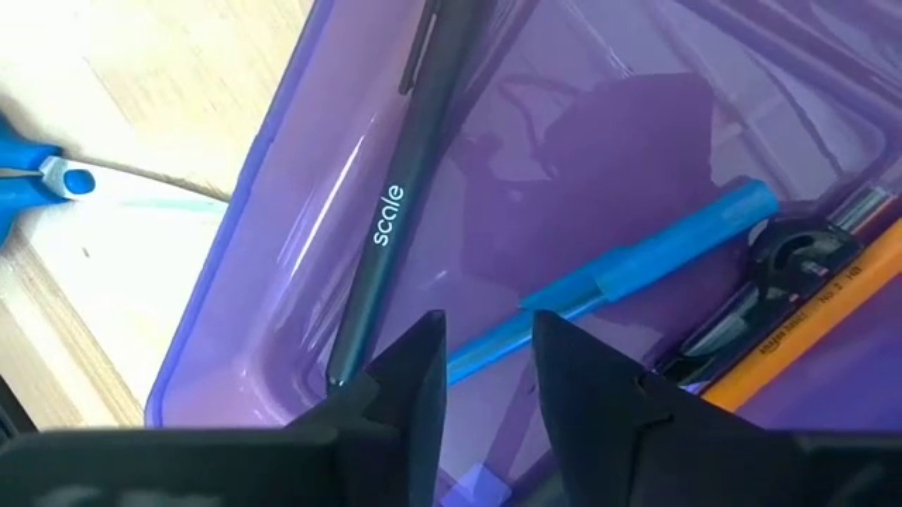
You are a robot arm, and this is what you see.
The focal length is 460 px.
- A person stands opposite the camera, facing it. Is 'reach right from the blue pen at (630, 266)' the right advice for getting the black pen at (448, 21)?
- yes
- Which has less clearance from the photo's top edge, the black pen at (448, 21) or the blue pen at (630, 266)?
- the black pen
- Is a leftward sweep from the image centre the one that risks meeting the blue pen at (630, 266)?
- no
